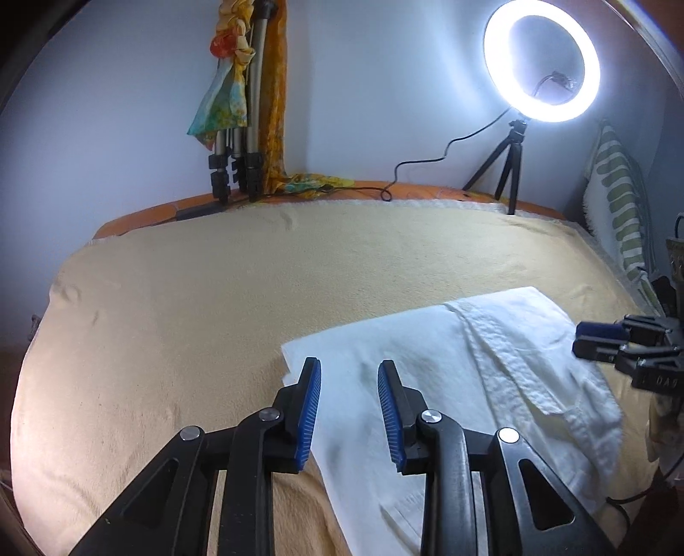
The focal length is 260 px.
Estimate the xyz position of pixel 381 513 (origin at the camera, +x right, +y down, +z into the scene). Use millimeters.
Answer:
(19, 111, 100)

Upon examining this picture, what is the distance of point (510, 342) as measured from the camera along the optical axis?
0.563 feet

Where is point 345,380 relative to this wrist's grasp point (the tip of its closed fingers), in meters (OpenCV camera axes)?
(0.000, 0.015, 0.021)

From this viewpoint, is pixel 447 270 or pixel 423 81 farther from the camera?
pixel 423 81

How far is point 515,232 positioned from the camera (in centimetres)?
37.5

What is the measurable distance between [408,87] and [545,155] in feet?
1.473

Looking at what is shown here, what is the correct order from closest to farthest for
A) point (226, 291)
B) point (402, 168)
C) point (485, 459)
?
point (485, 459) → point (226, 291) → point (402, 168)

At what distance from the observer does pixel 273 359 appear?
0.179 metres

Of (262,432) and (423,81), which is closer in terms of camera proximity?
(262,432)

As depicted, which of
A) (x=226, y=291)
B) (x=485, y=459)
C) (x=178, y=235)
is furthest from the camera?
(x=178, y=235)

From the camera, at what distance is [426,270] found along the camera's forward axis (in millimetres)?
266

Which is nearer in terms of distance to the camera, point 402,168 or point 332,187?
point 332,187

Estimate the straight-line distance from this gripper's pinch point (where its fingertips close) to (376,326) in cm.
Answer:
5.6

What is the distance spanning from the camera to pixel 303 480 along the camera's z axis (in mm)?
124

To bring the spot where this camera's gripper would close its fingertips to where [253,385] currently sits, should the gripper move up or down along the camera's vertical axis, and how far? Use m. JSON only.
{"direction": "down", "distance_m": 0.025}

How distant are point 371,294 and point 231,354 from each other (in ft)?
0.420

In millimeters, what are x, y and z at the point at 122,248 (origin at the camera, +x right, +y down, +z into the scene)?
(-286, -62, 244)

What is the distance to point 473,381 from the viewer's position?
15.2 centimetres

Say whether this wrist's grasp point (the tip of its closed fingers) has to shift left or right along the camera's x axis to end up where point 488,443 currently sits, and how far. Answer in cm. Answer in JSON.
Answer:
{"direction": "right", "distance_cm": 4.7}

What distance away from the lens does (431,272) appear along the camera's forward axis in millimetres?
264

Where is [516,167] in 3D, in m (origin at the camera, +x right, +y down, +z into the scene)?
(0.329, -0.247, 0.382)

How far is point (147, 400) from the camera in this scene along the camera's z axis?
138 millimetres

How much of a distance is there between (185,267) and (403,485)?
0.263 meters

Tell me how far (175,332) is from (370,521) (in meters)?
0.193

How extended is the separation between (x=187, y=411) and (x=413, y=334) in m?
0.164

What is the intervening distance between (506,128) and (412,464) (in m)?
0.612

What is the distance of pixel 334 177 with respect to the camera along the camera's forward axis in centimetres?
41.5
